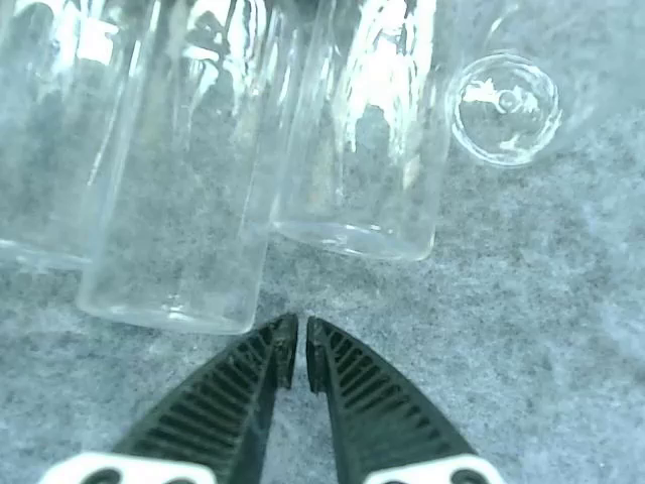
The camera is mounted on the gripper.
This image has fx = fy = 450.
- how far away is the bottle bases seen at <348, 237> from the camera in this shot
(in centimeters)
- About 13.8 centimeters
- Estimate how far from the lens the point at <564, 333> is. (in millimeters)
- About 138 millimeters
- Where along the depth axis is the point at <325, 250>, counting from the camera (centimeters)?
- About 13.7 centimeters
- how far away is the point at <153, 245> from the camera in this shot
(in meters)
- About 0.135 meters
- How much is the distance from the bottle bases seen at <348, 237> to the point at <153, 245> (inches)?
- About 2.3 inches
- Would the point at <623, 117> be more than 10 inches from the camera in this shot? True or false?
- False
